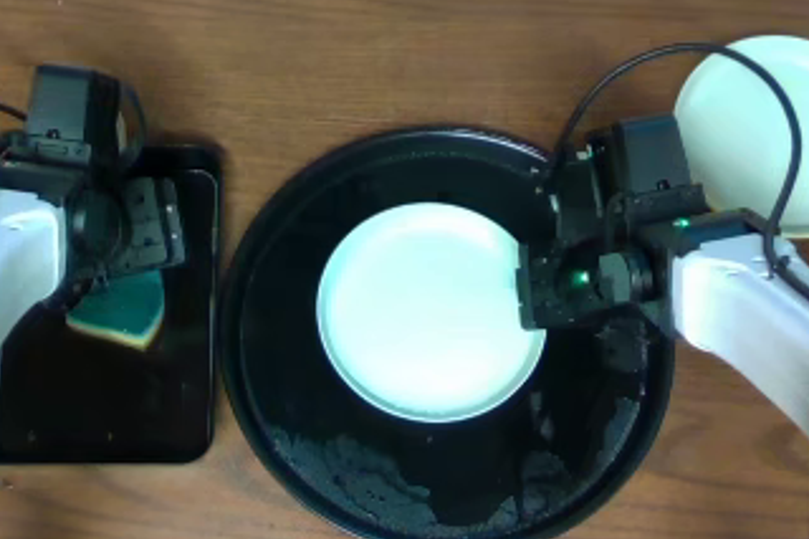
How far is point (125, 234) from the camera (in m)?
0.824
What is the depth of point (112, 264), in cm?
83.9
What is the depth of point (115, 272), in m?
0.840
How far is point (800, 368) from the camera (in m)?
0.541
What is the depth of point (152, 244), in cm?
83.7
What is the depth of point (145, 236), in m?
0.838
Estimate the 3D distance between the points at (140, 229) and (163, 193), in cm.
4.0
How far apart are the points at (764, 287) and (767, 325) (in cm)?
3.1
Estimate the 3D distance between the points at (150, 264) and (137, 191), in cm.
5.4
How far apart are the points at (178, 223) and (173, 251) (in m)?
0.021
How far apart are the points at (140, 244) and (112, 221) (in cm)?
5.1
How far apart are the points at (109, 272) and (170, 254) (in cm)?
4.7
